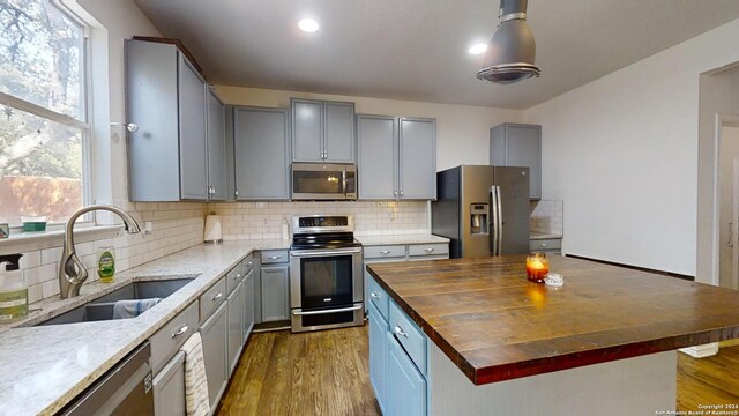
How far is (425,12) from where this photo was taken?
2010 mm

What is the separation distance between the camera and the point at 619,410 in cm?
129

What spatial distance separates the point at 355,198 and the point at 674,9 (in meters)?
2.94

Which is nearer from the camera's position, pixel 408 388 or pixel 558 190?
pixel 408 388

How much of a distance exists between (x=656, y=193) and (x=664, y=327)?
8.12 feet

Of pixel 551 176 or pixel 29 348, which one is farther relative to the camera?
pixel 551 176

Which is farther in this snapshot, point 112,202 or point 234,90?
point 234,90

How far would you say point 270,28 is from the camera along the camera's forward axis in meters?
2.18

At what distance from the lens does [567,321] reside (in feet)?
3.12

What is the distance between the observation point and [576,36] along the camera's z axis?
2314 mm

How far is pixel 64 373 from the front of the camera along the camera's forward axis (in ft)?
2.39

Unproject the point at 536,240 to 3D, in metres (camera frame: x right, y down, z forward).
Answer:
(2.08, 0.41, 3.55)

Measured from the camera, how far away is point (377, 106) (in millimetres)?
3721

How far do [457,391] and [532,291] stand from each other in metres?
0.54

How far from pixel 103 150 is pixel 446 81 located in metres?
3.07

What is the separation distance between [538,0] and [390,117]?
1808 millimetres

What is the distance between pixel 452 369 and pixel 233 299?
1706 mm

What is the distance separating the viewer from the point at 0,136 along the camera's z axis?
1167 millimetres

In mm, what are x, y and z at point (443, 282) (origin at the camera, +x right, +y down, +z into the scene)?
(376, 376, 1435)

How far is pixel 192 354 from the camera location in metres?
1.33

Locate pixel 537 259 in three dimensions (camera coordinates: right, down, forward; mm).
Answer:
(859, 263, 1451)

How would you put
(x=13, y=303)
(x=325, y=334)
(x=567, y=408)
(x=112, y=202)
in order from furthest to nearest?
(x=325, y=334), (x=112, y=202), (x=567, y=408), (x=13, y=303)

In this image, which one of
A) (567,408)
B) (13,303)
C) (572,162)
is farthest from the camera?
(572,162)
